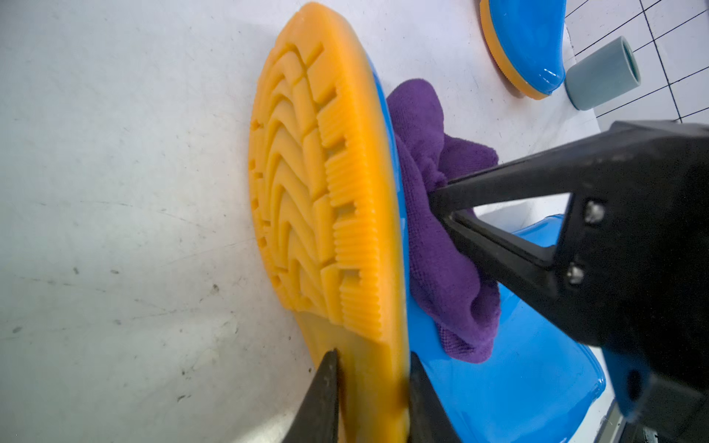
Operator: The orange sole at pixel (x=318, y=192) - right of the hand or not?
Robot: No.
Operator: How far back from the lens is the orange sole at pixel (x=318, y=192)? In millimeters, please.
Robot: ~71 millimetres.
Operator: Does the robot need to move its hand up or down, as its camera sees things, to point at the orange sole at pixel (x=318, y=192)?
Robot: Up.
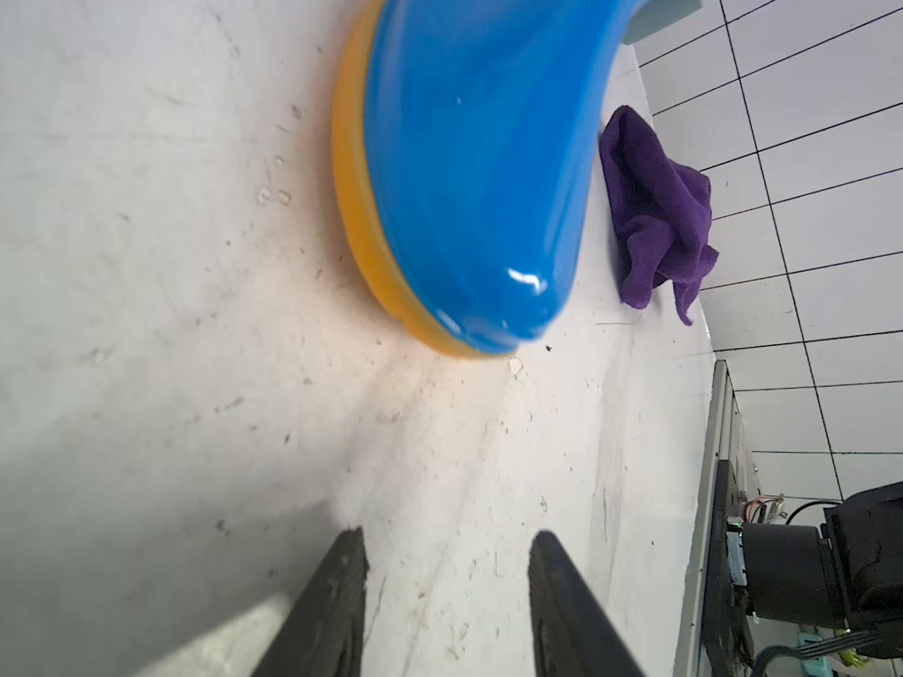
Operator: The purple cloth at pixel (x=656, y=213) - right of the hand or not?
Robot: Yes.
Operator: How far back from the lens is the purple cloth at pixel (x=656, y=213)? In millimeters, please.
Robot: ~306 millimetres.
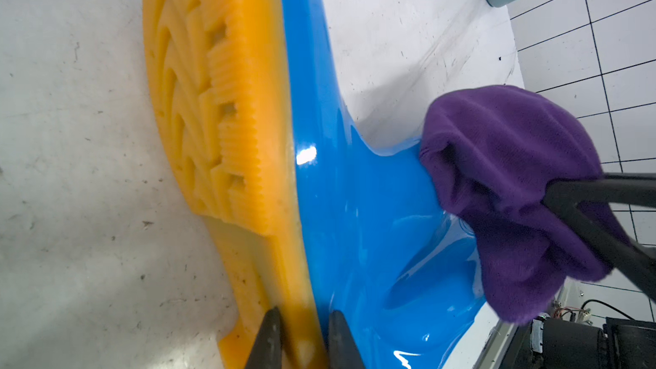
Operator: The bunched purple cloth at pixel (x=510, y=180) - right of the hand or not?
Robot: Yes.
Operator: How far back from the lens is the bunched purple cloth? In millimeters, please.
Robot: ~167 millimetres.
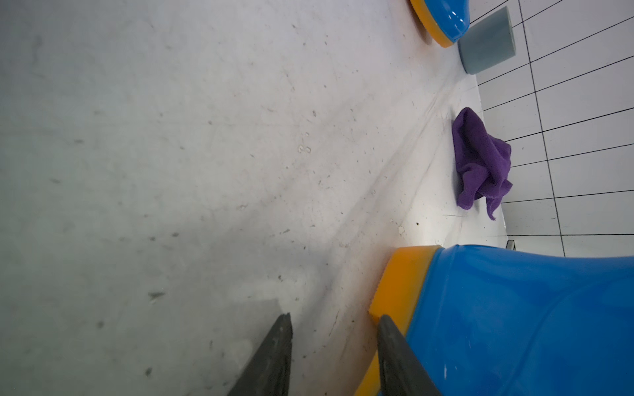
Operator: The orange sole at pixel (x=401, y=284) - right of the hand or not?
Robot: Yes.
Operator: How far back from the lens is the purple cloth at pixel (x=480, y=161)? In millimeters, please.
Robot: ~294 millimetres.
